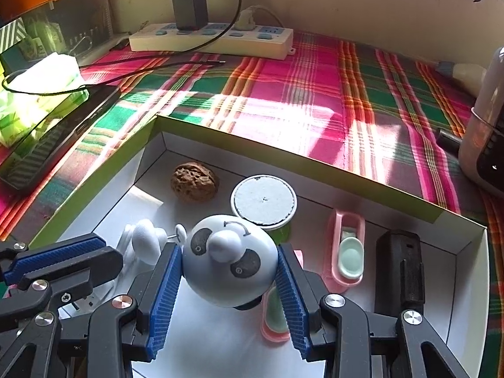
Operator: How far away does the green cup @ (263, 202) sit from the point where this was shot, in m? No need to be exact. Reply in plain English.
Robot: Along the camera's viewing axis, the green cup @ (263, 202) is 0.14 m out.
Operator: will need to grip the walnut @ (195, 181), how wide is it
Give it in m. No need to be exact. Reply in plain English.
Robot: The walnut @ (195, 181) has a width of 0.03 m.
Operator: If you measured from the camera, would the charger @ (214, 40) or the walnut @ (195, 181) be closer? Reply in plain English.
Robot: Measured from the camera, the closer of the charger @ (214, 40) and the walnut @ (195, 181) is the walnut.
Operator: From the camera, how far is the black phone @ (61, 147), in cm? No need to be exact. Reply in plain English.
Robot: The black phone @ (61, 147) lies at roughly 22 cm from the camera.
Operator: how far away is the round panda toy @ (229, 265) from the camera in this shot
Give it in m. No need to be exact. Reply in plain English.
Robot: Seen from the camera, the round panda toy @ (229, 265) lies at a depth of 0.11 m.
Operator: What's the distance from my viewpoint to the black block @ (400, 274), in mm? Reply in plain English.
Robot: The black block @ (400, 274) appears at a camera distance of 112 mm.
